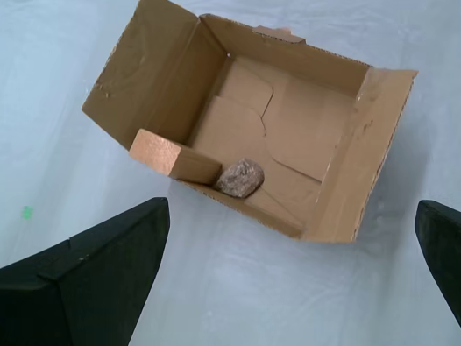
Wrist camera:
The wooden block at pixel (173,158) is approximately 37 millimetres in width.
The nearer to the camera, of the rock at pixel (243,178) and the wooden block at pixel (173,158), is the wooden block.
